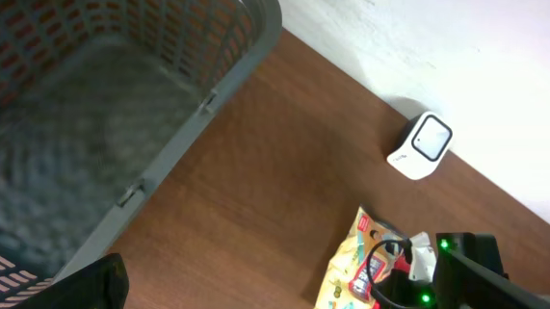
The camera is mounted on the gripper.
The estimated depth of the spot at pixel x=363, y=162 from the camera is 66.8 cm.
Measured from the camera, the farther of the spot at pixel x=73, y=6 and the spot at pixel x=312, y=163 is the spot at pixel x=312, y=163.
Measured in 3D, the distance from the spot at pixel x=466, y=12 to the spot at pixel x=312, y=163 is 36.4 cm.
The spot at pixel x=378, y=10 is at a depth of 56.9 cm.
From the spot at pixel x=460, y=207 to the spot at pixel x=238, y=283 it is 54.5 cm.
